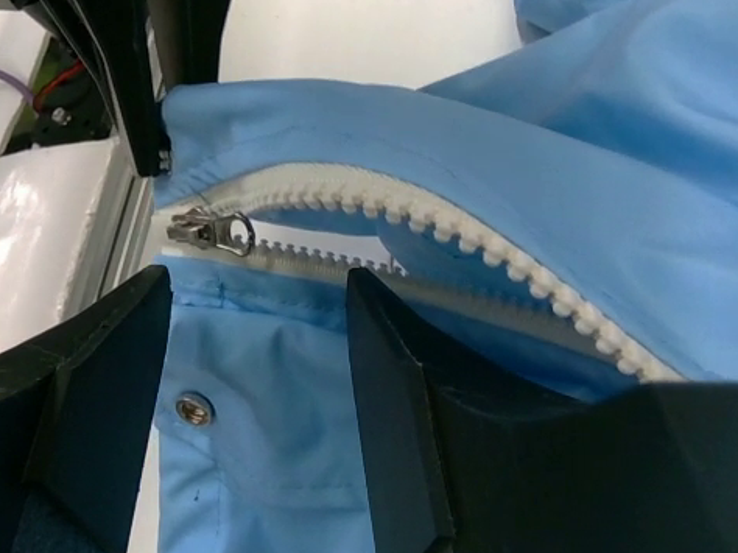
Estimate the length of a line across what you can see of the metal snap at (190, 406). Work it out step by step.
Physical span ≈ 1.2 cm
Edge pixels: (177, 400), (213, 418)
Span in pixels = sqrt((213 - 177)^2 + (418 - 400)^2) = 40 px
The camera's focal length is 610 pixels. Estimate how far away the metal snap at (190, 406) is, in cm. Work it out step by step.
Distance from the camera = focal length * physical span / span in pixels = 610 * 1.2 / 40 = 18.3 cm
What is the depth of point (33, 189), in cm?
41.9
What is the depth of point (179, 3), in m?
0.138
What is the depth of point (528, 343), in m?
0.123
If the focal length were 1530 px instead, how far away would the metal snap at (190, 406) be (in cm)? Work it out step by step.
Distance from the camera = focal length * physical span / span in pixels = 1530 * 1.2 / 40 = 45.9 cm
